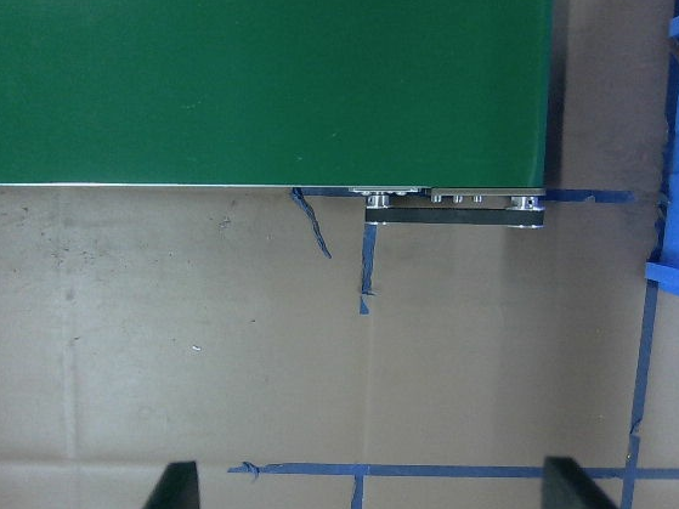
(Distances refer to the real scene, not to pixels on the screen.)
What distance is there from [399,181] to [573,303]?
19.9 cm

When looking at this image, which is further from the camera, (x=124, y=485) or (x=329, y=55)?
(x=124, y=485)

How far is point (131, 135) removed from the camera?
1.240 ft

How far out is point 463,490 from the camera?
1.607ft

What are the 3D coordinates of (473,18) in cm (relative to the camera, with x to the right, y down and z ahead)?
(8.8, -15.6, 38.0)

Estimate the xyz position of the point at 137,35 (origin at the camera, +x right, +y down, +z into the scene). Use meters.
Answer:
(-0.133, -0.144, 0.373)

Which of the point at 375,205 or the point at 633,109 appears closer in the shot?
the point at 375,205

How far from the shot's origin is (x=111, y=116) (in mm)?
377

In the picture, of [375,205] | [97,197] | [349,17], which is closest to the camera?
[349,17]

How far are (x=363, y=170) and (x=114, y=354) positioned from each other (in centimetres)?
26.0

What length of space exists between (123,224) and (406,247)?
0.23 metres

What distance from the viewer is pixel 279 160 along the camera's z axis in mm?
383

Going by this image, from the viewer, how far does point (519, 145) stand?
38.9cm

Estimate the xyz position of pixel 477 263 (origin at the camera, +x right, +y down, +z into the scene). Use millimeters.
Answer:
(114, 7, 467)

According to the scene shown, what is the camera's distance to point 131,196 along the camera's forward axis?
0.45m

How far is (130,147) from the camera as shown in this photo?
0.38 meters

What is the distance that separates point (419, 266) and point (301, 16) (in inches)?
8.28

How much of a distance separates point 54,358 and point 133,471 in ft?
0.39

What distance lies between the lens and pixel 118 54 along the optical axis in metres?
0.37

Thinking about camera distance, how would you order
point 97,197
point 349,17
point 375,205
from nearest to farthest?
point 349,17 < point 375,205 < point 97,197

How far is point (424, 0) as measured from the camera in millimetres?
377

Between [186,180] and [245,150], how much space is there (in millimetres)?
45

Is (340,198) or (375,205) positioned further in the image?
(340,198)
